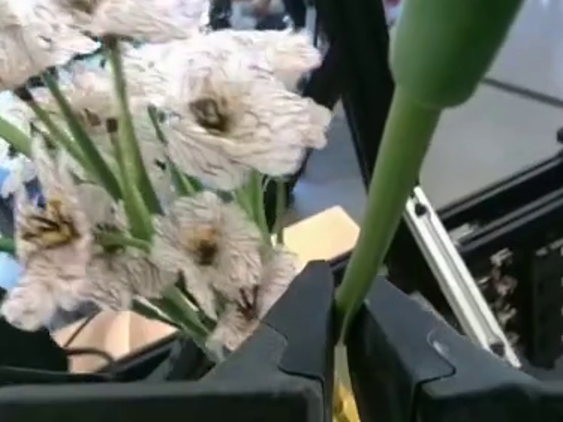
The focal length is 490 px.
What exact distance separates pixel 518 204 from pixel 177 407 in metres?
0.50

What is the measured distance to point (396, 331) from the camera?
0.235 ft

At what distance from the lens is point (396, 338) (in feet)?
0.23

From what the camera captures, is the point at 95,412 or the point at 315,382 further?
the point at 315,382

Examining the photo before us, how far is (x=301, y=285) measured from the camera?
0.09 m

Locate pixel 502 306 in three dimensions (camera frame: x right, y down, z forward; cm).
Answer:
(22.3, 9.6, 48.4)

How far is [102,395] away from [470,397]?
1.30 inches

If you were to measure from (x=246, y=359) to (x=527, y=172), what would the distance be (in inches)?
19.83

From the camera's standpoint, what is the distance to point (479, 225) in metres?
0.47

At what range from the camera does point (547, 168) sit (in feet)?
1.59

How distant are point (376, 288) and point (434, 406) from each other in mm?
36

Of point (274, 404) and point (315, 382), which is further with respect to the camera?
point (315, 382)

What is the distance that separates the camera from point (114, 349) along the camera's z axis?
478mm

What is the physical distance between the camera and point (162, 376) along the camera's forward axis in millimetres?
405

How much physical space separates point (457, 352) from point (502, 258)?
431 mm

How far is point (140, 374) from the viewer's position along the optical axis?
437 mm

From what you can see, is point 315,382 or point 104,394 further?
point 315,382

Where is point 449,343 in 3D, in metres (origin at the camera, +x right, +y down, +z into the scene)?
(0.024, 0.018, 0.067)

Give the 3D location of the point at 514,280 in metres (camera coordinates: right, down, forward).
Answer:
(0.228, 0.068, 0.469)

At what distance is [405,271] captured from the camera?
430 mm

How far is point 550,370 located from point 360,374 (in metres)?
0.55
